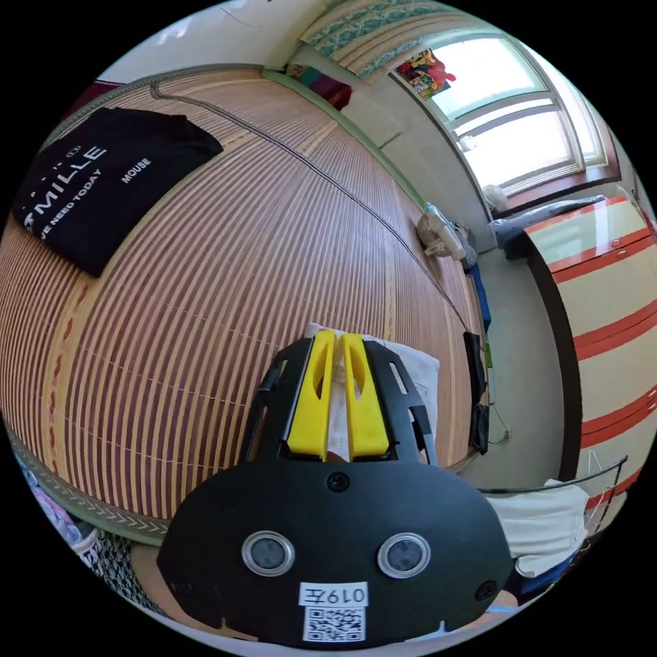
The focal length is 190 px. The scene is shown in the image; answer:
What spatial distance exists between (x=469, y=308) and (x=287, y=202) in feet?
5.746

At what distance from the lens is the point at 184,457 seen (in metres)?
0.167

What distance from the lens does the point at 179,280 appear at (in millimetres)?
210

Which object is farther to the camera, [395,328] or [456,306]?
[456,306]

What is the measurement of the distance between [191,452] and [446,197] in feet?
8.004

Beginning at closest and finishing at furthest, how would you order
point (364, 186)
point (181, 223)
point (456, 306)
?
point (181, 223) < point (364, 186) < point (456, 306)

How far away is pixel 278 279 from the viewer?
0.318 meters

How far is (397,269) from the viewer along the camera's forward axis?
25.11 inches

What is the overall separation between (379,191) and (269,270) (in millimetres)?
837

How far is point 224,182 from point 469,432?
4.964 feet

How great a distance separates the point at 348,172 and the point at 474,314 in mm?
1722

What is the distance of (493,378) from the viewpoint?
63.48 inches

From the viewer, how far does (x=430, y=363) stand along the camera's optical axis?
1.511ft

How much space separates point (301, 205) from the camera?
0.402 meters

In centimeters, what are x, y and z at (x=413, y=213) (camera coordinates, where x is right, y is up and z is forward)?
(56.7, 82.9, 113.0)

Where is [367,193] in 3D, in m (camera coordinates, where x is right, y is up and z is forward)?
(0.145, 0.587, 0.682)

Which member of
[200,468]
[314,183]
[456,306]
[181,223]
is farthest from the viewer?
[456,306]

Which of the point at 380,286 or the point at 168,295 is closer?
the point at 168,295

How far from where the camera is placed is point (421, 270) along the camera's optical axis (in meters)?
0.831

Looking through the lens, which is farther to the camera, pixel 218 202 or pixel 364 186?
pixel 364 186

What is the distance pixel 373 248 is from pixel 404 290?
0.595ft

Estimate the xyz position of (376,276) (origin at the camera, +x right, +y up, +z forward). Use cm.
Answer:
(12.2, 15.8, 52.0)

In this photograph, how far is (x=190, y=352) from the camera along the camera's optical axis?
20.7cm
